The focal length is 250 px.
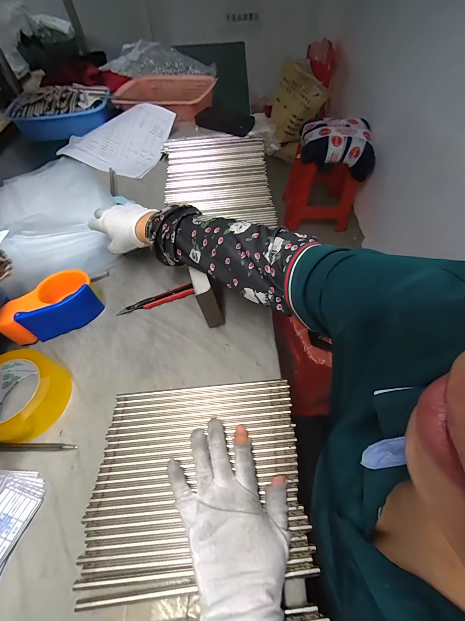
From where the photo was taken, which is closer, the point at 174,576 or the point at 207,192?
the point at 174,576

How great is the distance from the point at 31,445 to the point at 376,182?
5.418 ft

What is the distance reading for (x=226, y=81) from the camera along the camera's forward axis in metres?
1.287

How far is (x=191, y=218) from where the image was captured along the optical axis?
346 millimetres

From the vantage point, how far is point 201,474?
0.272 meters

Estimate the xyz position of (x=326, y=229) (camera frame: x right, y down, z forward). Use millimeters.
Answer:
(569, -492, 1522)

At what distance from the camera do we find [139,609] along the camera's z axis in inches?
9.22

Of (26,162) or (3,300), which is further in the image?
(26,162)

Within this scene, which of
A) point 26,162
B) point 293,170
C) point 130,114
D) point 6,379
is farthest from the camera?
point 293,170

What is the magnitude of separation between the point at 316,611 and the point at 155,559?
0.513 ft

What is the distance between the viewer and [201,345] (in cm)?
38.1

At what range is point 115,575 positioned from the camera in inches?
9.68

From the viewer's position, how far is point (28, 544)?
0.865 ft

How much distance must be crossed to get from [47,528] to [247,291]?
0.340 metres

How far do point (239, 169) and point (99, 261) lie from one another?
376mm

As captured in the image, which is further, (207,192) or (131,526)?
(207,192)

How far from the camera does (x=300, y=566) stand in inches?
9.54

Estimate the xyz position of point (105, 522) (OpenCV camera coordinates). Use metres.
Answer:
(-0.135, 0.226, 0.268)

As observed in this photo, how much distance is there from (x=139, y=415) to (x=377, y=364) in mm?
283

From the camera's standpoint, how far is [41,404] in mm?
324

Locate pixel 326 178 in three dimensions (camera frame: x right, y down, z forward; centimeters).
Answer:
(50.0, -70.1, 133.4)

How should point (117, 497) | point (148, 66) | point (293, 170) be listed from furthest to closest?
1. point (293, 170)
2. point (148, 66)
3. point (117, 497)

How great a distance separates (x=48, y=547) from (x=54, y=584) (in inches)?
1.24
